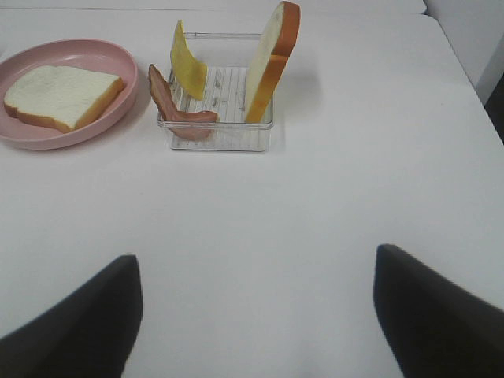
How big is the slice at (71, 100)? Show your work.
Actual size ≈ 13.0 cm
Edges: (9, 88), (106, 107)
Size in the image = √((106 − 9)² + (107 − 88)²) = 99 px
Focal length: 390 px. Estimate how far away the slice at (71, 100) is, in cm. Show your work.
Depth = focal length × actual size / size in the image = 390 × 13.0 / 99 = 51.2 cm
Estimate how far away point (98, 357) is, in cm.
9.0
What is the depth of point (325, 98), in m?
0.536
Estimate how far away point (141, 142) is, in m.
0.487
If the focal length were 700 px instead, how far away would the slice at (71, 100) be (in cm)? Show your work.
Depth = focal length × actual size / size in the image = 700 × 13.0 / 99 = 91.9 cm
